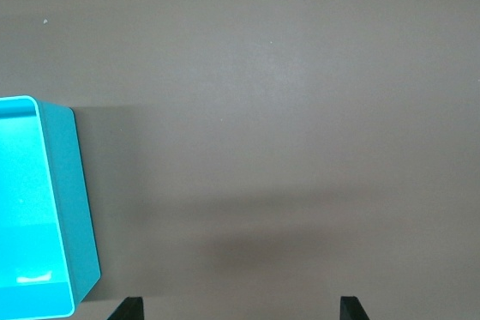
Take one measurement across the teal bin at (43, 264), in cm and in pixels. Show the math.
True size ~ 32.0 cm
Opposite edges: (43, 102), (43, 318)
Size in the image = 318 - 102 = 216 px
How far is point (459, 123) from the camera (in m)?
0.543
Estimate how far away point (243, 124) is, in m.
0.544
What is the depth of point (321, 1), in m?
0.513
